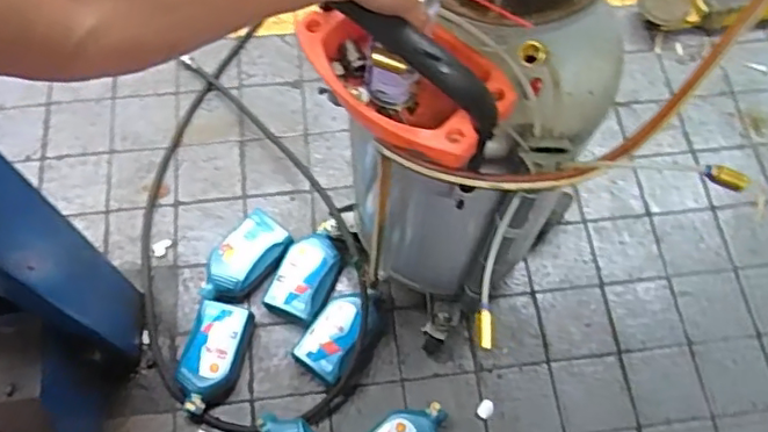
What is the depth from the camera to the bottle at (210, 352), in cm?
131.8
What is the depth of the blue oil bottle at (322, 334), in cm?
137.3
